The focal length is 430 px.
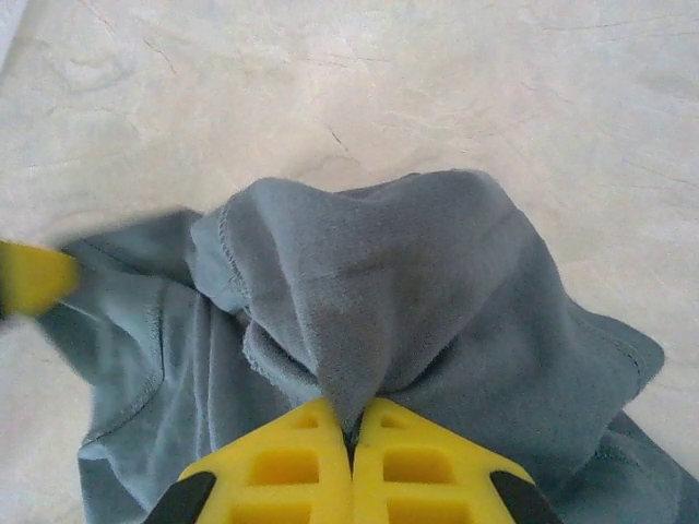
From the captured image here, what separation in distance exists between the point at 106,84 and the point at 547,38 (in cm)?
32.9

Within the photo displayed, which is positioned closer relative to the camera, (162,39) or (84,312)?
(84,312)

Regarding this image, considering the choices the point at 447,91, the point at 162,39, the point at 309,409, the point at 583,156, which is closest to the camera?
the point at 309,409

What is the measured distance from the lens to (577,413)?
120 millimetres

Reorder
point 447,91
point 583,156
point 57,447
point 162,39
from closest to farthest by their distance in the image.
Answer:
point 583,156, point 447,91, point 57,447, point 162,39

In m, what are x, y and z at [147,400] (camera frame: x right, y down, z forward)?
(-0.099, 0.069, 0.215)

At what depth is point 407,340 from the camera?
0.096m

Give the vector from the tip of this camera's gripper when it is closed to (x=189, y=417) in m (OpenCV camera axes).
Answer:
(-0.076, 0.040, 0.114)

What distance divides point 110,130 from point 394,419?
35.0 centimetres

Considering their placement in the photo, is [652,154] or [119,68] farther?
[119,68]

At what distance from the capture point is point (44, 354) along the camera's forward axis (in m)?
0.323

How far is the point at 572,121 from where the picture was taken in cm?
24.6

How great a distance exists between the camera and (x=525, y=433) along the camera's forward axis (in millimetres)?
113

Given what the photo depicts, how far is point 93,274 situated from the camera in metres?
0.220

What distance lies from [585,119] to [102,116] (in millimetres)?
350

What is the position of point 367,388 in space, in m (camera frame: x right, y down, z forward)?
(0.005, 0.025, 0.085)

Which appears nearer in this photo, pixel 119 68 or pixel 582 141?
pixel 582 141

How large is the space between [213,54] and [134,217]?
0.449ft

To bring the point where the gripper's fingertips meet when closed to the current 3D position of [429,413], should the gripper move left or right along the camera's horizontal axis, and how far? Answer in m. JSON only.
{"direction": "right", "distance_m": 0.018}

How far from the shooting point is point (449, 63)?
0.889 feet

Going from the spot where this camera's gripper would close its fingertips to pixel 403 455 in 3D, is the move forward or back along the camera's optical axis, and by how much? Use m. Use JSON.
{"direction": "back", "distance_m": 0.021}

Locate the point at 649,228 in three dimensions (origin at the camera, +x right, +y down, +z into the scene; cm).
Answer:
(16.3, -1.9, 22.8)

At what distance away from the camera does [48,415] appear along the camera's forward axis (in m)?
0.314

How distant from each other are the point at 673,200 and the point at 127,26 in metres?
0.407

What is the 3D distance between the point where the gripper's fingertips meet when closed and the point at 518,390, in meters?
0.050

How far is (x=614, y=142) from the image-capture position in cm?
23.8

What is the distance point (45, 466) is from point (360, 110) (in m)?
0.337
